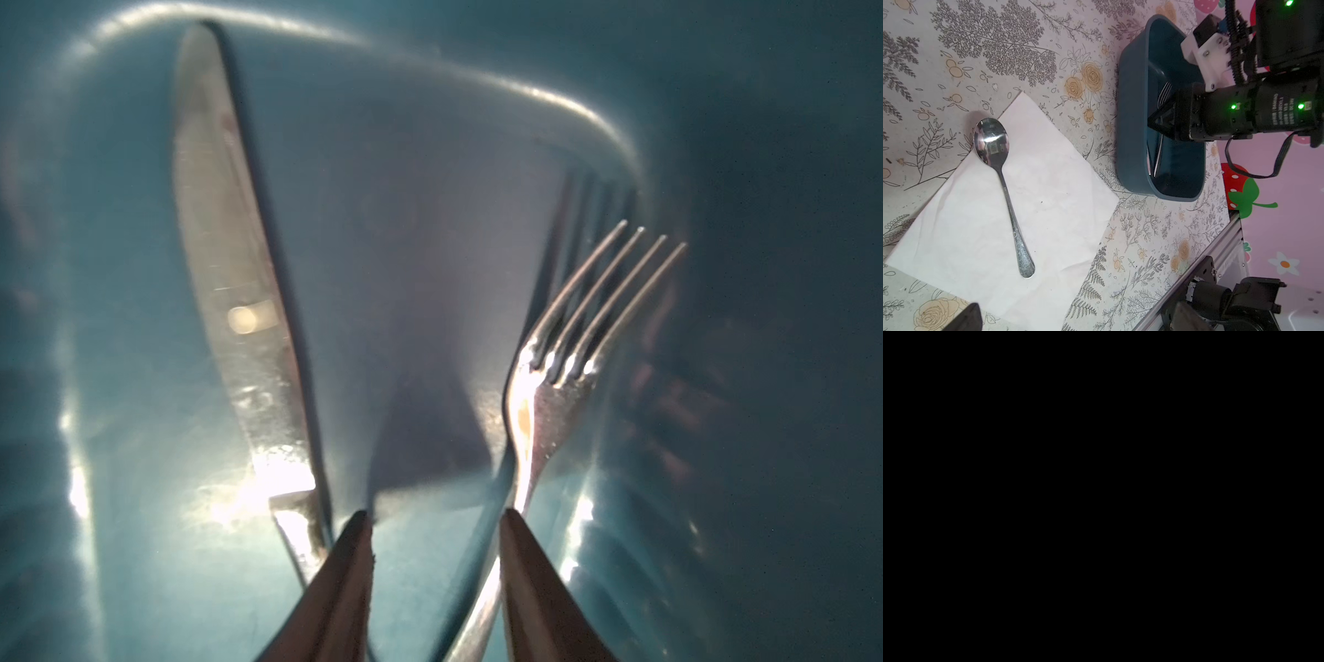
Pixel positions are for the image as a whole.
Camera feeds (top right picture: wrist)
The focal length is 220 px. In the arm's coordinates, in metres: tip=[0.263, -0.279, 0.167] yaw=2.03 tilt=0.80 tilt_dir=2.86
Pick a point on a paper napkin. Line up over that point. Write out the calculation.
Paper napkin: at (1053, 195)
Where the gripper would land: (988, 257)
Offset right in the picture: about 0.073 m
Offset up in the picture: about 0.061 m
Picture right, in the arm's axes = (cos(yaw), sin(yaw)) = (cos(2.03), sin(2.03)) = (-0.443, 0.896)
Picture up, in the arm's axes = (-sin(yaw), cos(yaw)) = (-0.896, -0.443)
Move = offset right * picture right + offset up * picture up = 0.073 * (-0.443, 0.896) + 0.061 * (-0.896, -0.443) = (-0.087, 0.038) m
New position = tip + move = (0.263, -0.279) + (-0.087, 0.038) = (0.176, -0.241) m
Length of the move = sqrt((-0.087)^2 + 0.038^2) = 0.095 m
Already lined up (within 0.02 m)? 0.095 >= 0.02, so no
